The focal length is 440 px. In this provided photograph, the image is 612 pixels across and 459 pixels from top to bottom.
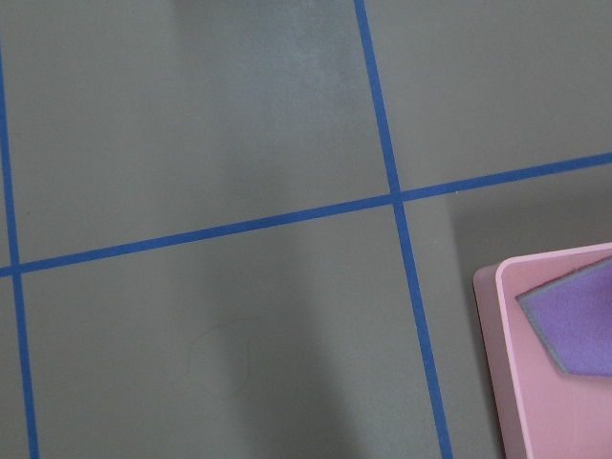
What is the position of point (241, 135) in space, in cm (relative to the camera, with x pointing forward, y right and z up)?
(45.3, -6.7, 9.5)

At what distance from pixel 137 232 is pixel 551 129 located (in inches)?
16.57

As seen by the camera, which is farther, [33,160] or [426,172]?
[33,160]

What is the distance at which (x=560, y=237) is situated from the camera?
0.413 meters

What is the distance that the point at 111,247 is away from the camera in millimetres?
457

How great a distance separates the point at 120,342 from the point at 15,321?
11.9 centimetres

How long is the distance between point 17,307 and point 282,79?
0.364 metres

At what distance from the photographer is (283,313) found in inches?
16.92

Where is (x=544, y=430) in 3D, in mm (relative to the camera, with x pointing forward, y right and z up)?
(398, 214, -183)

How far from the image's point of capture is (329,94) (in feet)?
1.467

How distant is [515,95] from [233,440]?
0.430m

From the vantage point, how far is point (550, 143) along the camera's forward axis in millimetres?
420

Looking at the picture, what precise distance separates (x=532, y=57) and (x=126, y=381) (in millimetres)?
511

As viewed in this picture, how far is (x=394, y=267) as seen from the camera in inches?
16.75

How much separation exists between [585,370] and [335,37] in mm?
390

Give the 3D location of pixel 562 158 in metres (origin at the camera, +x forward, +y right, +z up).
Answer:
(0.418, 0.242, 0.066)

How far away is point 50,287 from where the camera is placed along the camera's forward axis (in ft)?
1.510

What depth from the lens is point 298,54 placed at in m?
0.454

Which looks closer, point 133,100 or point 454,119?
point 454,119

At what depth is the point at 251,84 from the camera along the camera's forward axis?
1.498 ft

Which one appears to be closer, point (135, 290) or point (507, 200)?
point (507, 200)
